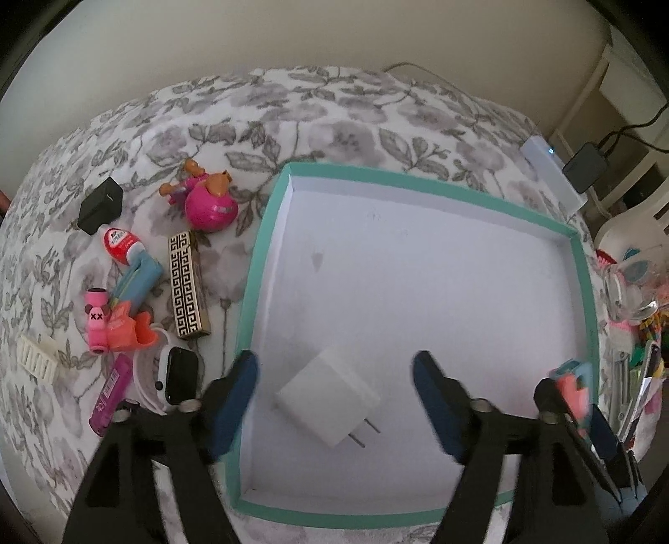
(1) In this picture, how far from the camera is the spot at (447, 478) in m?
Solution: It's roughly 0.131 m from the lens.
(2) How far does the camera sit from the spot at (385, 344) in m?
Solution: Depth: 0.161 m.
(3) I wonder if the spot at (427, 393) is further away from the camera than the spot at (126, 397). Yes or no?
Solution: No
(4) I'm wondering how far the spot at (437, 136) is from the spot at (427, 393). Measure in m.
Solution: Estimated: 0.268 m.
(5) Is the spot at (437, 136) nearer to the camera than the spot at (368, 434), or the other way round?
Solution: The spot at (368, 434), by the look of it.
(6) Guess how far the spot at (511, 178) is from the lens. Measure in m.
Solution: Looks like 0.225 m.
